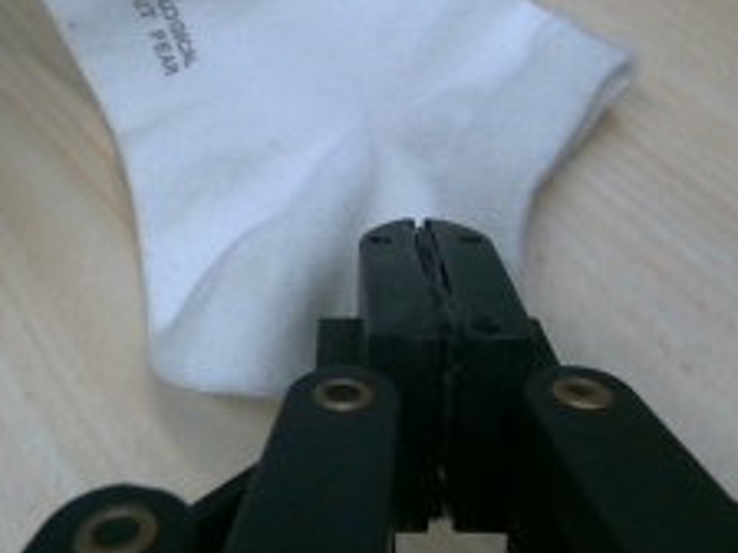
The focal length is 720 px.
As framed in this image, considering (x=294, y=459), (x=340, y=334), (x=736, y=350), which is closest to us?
(x=294, y=459)

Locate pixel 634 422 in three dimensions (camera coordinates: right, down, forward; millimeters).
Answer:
(24, 13, 67)

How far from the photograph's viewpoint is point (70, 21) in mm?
136

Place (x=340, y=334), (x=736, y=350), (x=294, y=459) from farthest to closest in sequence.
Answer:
(x=736, y=350)
(x=340, y=334)
(x=294, y=459)

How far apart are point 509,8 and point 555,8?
0.071 feet

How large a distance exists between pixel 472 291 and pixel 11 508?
0.081 m

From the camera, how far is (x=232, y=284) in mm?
93

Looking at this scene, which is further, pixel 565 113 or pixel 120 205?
pixel 120 205

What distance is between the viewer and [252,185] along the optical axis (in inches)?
4.26

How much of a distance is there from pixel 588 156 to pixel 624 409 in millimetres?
68

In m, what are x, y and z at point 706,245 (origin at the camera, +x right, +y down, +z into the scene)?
(0.056, -0.005, 0.120)

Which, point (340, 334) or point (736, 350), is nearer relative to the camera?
point (340, 334)

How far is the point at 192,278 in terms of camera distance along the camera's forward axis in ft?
0.350

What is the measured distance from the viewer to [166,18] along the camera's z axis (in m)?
0.137

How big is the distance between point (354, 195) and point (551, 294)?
1.53 inches

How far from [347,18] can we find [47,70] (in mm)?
63

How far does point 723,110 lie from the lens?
12.8cm

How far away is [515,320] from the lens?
77 mm

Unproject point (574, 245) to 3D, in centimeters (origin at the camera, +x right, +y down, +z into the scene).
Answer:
(3.5, -0.5, 12.1)

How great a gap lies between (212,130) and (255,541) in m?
0.080

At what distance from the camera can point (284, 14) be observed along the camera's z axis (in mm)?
138

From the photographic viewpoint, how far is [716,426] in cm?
11.0

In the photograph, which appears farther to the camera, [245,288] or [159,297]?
[159,297]
